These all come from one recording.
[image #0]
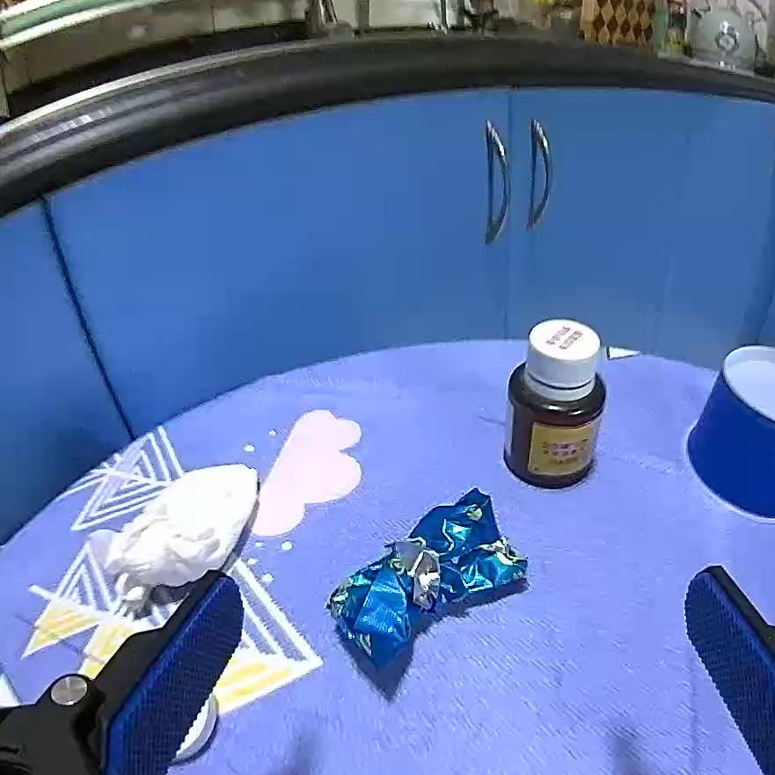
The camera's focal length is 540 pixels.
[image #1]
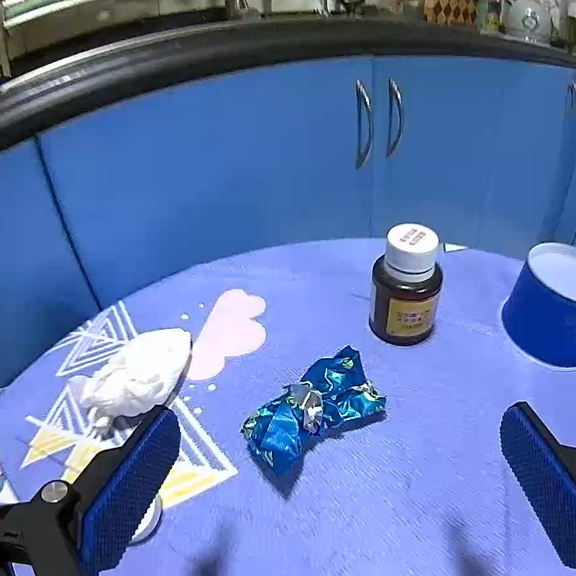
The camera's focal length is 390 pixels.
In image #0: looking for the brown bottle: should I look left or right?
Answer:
Right.
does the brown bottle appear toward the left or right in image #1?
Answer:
Right.
